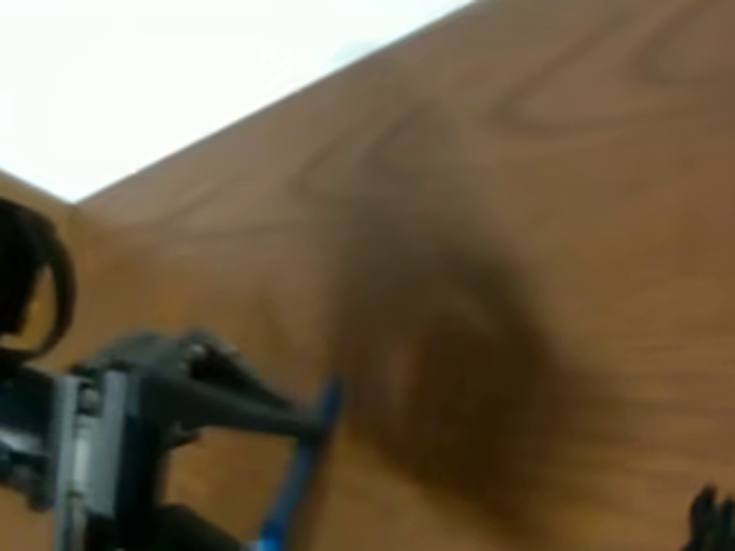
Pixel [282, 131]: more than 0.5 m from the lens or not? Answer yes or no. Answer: yes
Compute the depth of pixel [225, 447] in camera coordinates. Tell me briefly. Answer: Estimated at 0.585 m.
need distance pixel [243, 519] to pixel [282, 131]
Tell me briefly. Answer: 0.331 m or so.
